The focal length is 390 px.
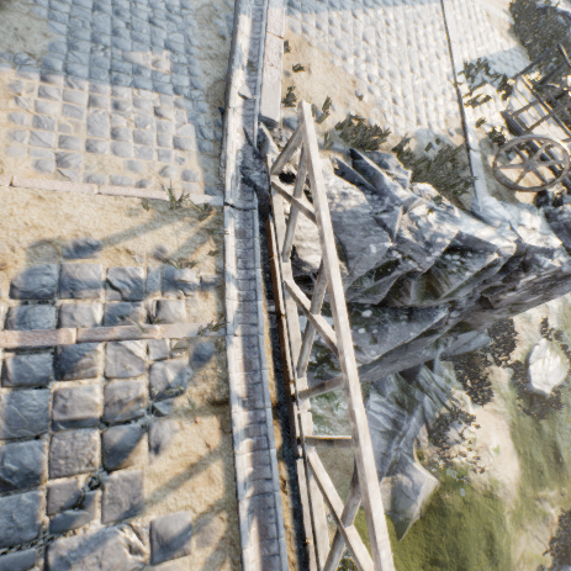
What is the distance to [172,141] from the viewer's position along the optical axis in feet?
16.0

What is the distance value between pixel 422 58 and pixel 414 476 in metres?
11.3

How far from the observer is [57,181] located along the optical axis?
158 inches

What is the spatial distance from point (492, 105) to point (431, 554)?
500 inches

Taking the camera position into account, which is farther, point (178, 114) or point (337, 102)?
point (337, 102)

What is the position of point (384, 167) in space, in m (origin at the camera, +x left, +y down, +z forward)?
(-1.49, -1.79, 5.79)

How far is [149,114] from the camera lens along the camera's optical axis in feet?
16.3

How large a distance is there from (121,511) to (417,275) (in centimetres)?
500

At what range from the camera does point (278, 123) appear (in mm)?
5309

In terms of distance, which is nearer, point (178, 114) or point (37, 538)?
point (37, 538)

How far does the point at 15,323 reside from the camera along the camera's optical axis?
350 centimetres

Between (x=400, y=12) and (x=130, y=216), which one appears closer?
(x=130, y=216)

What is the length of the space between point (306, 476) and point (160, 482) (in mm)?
1310

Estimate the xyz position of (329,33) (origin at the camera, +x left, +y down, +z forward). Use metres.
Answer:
(-0.77, -4.35, 6.59)

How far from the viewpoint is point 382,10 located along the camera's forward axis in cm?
748

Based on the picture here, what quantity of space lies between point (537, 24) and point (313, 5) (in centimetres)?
750

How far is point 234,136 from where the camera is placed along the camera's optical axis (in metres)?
5.03

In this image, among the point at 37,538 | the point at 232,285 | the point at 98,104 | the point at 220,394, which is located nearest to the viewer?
the point at 37,538

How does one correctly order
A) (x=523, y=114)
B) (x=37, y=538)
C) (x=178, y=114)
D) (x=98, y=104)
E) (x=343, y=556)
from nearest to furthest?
(x=37, y=538), (x=98, y=104), (x=178, y=114), (x=523, y=114), (x=343, y=556)

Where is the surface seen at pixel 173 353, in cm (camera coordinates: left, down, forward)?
(108, 65, 392)

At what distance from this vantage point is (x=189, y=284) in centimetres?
419

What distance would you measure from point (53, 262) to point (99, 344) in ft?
2.91

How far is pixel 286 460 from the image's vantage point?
403cm
